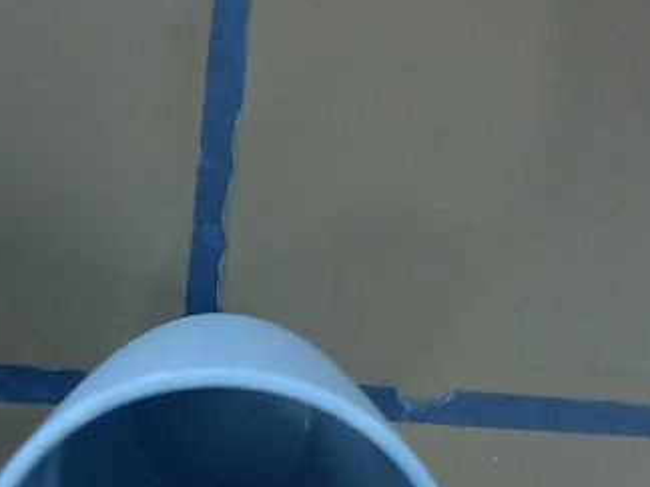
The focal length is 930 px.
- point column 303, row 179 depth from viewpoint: 24.1cm
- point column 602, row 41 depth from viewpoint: 24.9cm
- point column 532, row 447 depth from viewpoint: 26.1cm
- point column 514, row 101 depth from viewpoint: 24.7cm
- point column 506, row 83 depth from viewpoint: 24.6cm
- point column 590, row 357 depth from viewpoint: 26.0cm
